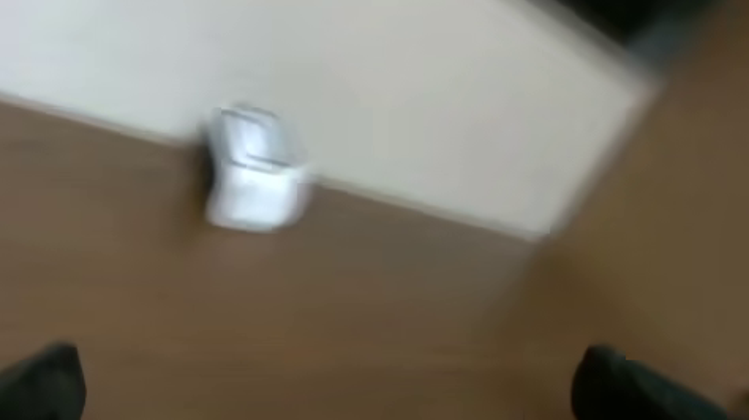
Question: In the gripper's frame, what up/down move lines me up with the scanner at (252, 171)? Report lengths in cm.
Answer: Down by 12.9 centimeters.

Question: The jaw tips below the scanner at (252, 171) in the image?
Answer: Yes.

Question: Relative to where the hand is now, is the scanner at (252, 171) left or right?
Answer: Left.

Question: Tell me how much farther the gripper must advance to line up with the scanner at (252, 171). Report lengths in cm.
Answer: 38.4 centimeters.

